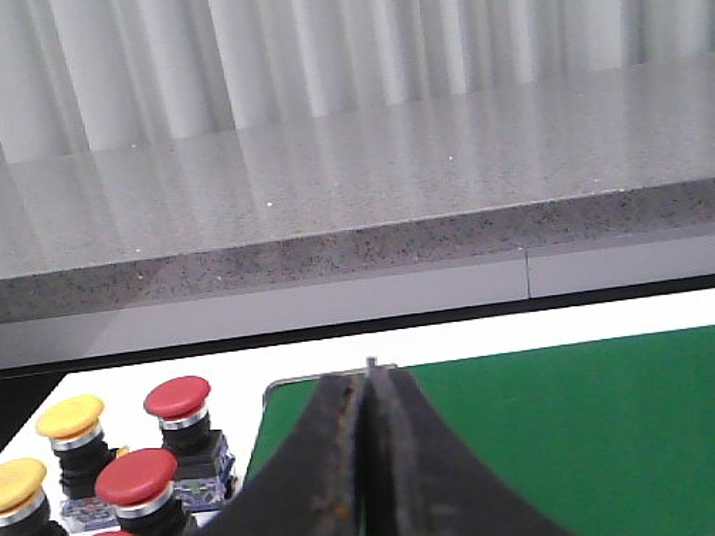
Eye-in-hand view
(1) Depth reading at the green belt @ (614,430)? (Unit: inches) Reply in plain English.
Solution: Somewhere near 12.5 in.
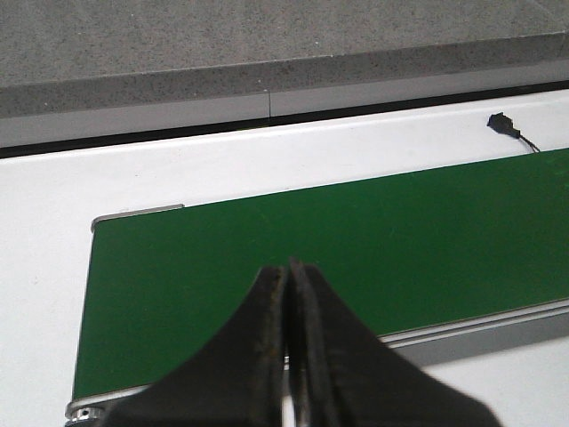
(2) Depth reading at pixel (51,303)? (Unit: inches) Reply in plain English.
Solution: Somewhere near 15.7 in.
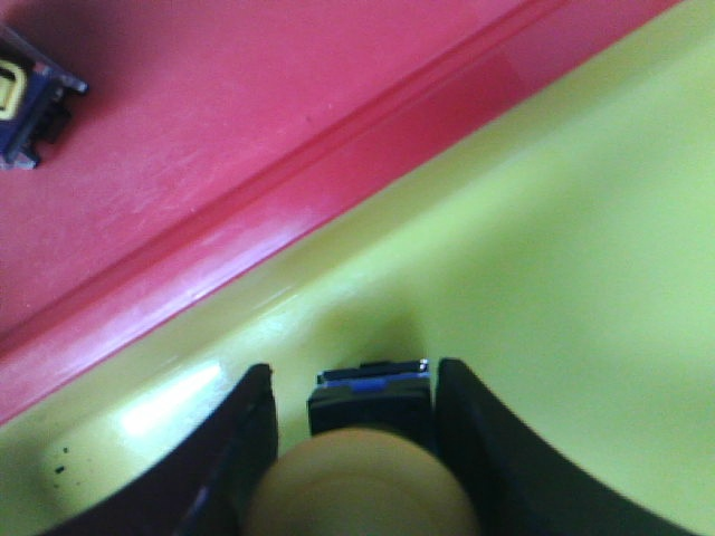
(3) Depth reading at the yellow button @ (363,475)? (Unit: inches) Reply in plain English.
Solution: Somewhere near 3.3 in.
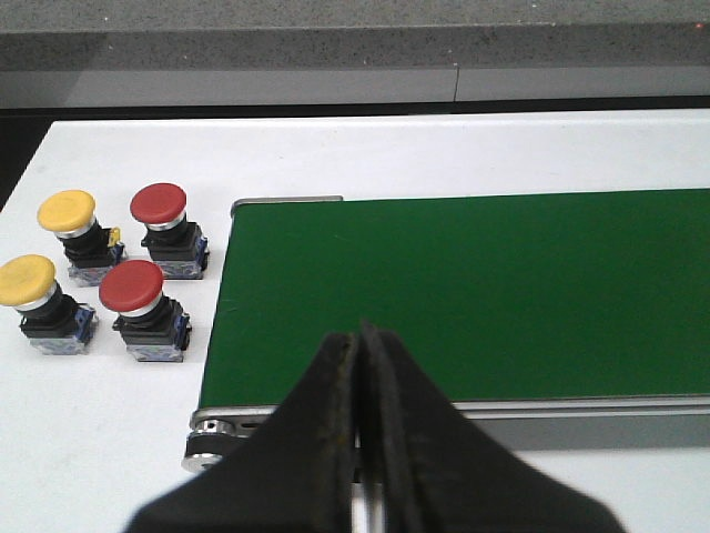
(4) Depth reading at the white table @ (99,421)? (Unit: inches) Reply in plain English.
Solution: Somewhere near 14.0 in.
